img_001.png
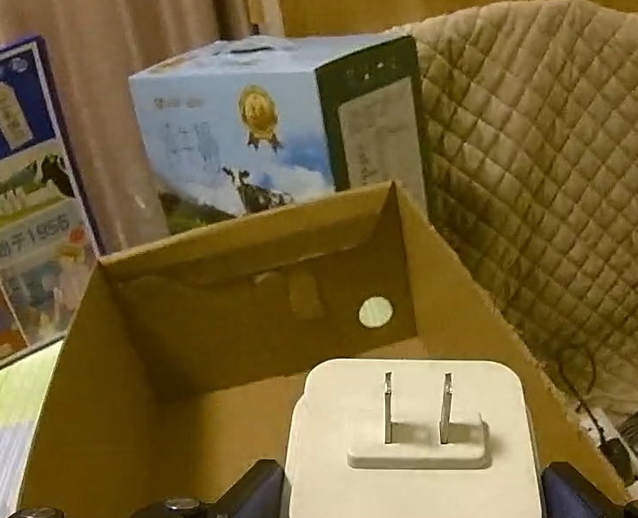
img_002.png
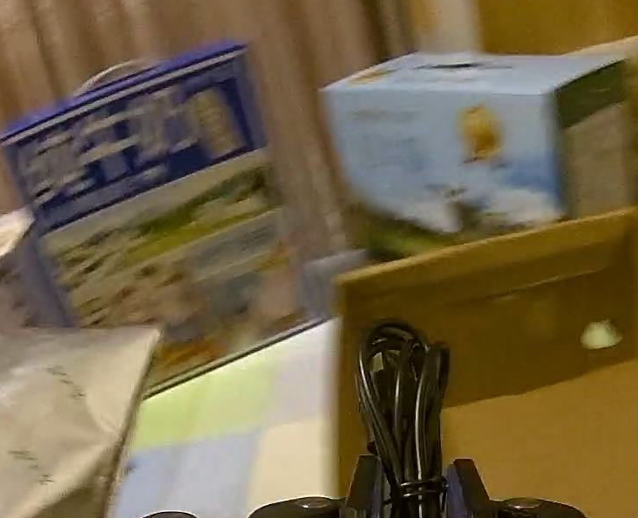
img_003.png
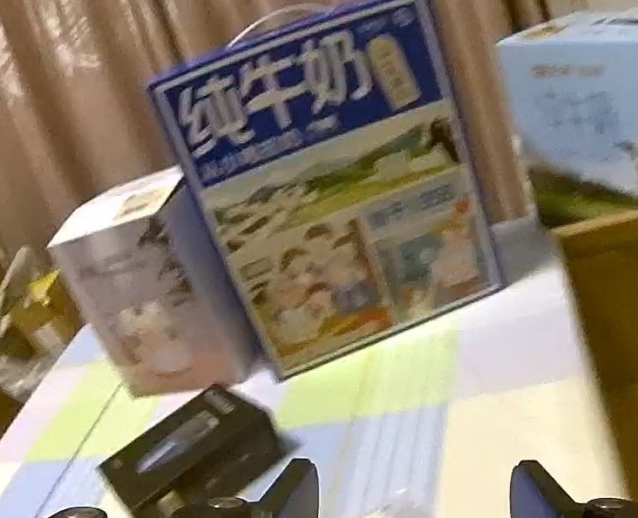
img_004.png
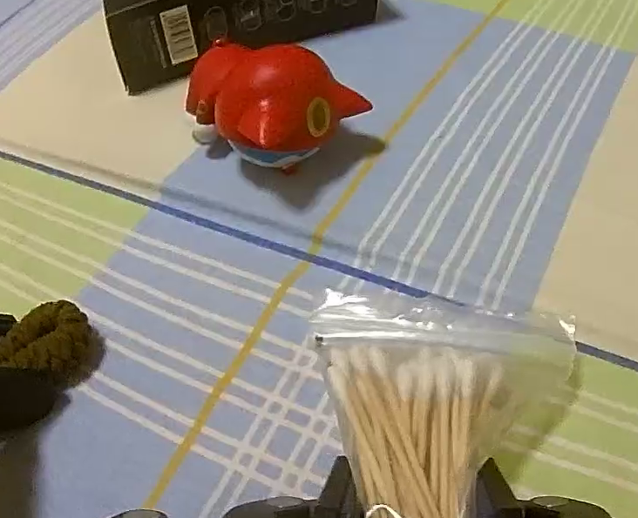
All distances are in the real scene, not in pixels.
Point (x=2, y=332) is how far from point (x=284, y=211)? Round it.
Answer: 11 centimetres
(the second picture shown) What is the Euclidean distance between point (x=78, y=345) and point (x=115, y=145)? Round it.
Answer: 35 centimetres
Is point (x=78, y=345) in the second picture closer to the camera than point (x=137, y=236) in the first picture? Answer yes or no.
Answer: Yes
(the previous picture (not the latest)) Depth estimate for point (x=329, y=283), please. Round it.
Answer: 55 centimetres
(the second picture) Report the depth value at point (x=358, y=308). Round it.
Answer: 44 centimetres
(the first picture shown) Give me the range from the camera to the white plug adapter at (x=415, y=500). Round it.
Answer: 12 centimetres
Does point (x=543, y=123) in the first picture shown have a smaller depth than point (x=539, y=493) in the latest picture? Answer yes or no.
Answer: No
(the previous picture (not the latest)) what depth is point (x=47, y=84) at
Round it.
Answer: 164 centimetres
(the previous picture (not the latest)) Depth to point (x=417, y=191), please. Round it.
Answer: 54 centimetres
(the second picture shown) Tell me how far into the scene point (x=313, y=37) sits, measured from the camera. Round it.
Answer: 146 centimetres
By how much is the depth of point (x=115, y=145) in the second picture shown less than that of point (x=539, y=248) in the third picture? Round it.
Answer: 10 centimetres
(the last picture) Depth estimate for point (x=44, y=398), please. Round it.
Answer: 19 centimetres
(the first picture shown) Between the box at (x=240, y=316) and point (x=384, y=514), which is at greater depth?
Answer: The box at (x=240, y=316)
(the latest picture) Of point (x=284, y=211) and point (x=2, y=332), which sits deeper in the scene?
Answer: Point (x=284, y=211)
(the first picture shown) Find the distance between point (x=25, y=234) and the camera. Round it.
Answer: 56 centimetres
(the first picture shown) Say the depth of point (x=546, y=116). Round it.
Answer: 70 centimetres
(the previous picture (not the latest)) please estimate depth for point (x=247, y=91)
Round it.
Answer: 49 centimetres
